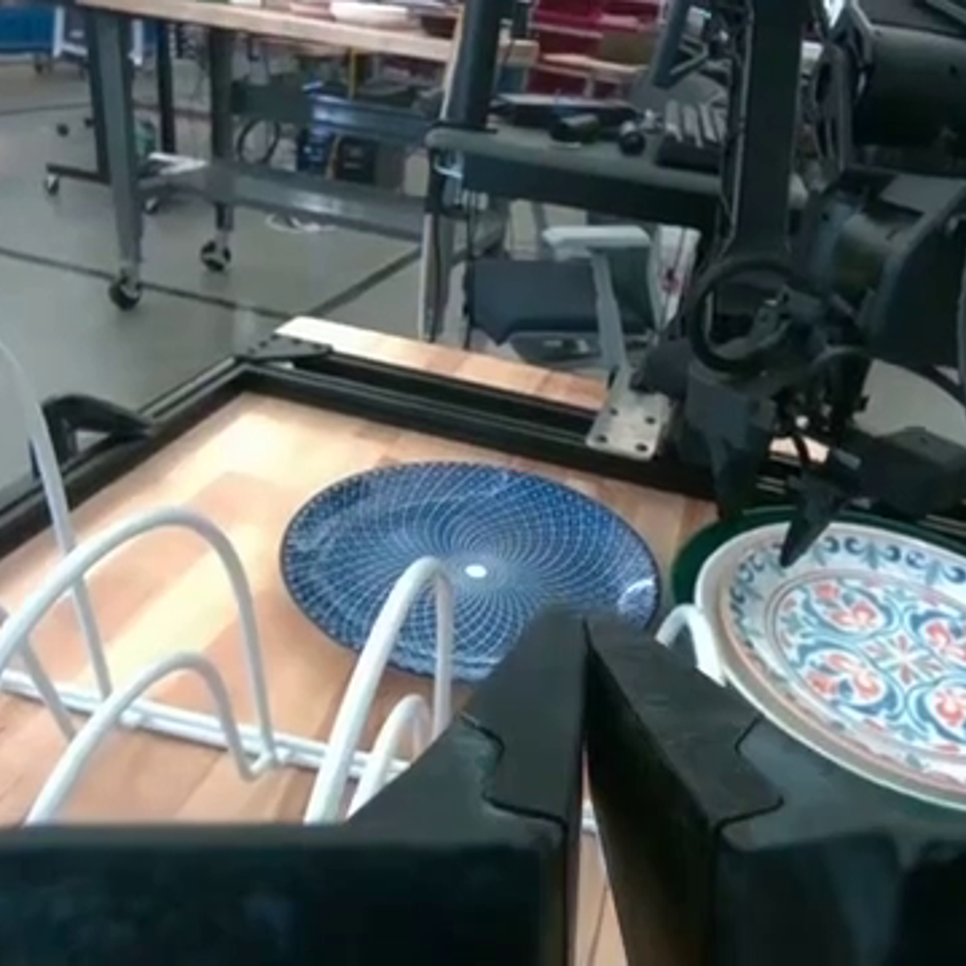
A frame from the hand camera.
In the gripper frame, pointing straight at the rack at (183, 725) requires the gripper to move down.
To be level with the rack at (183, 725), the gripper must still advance 23 cm.
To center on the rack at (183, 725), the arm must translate left.
